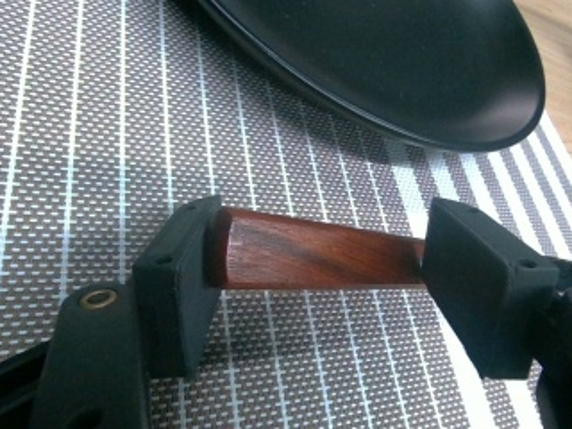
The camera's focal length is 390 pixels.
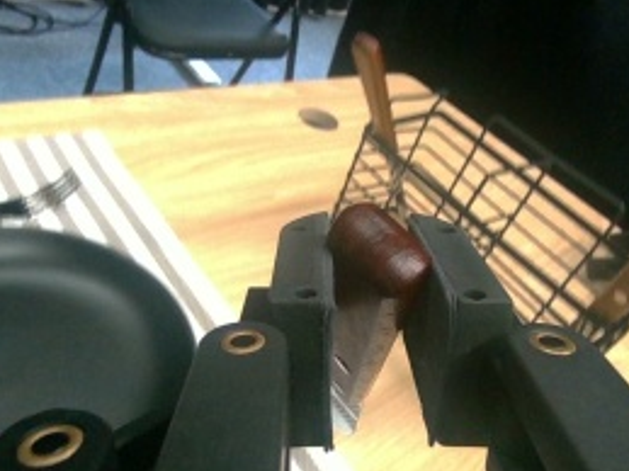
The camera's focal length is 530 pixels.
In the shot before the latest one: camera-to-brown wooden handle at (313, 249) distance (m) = 0.089
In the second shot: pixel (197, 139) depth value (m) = 0.517
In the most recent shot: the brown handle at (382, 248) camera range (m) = 0.092
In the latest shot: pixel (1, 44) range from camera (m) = 1.693
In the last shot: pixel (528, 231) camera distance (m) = 0.571
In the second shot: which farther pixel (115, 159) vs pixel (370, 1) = pixel (370, 1)
